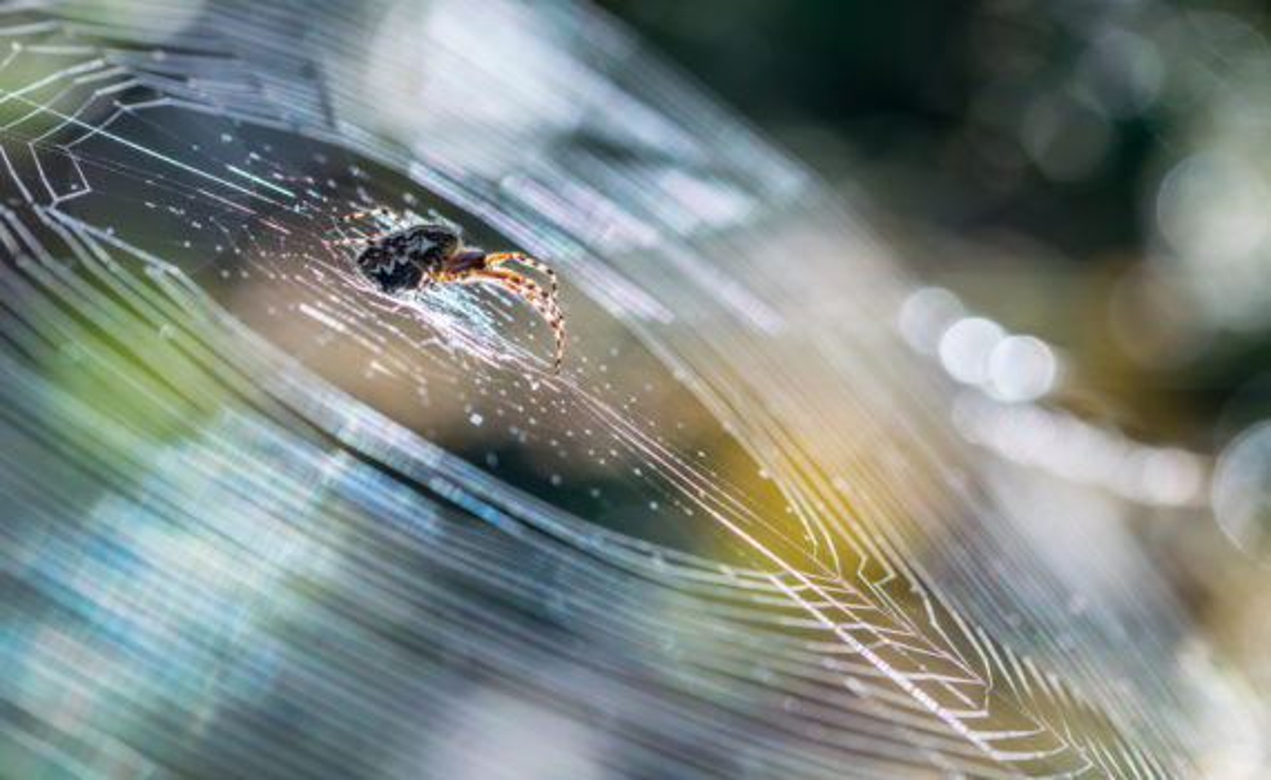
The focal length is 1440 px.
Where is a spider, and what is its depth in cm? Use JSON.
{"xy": [449, 266], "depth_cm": 12.0}
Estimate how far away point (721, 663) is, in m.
0.102
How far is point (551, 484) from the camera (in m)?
0.102
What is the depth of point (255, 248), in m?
0.101
